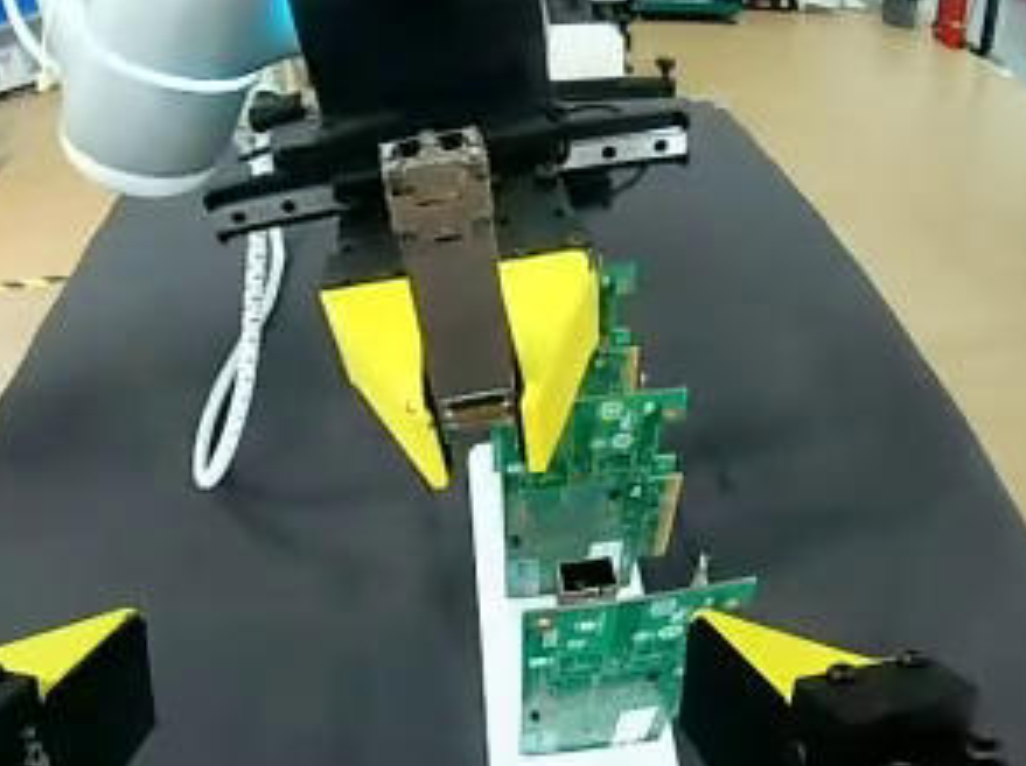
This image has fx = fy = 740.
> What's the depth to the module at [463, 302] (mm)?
112
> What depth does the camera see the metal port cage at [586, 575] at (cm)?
18
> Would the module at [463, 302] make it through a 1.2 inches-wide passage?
yes
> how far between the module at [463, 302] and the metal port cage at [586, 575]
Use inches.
4
